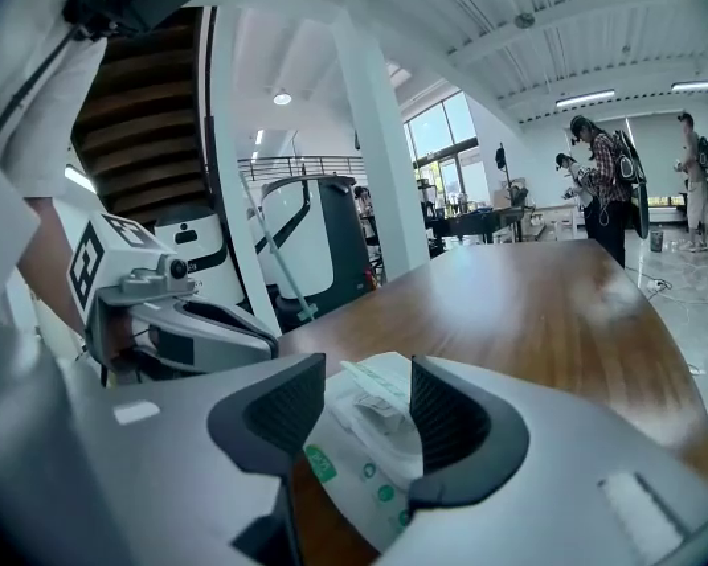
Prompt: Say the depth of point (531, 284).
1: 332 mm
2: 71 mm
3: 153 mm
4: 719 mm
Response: 1

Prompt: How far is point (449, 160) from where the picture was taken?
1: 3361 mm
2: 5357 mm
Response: 2

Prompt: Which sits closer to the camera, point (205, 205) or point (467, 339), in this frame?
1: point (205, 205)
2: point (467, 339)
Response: 2

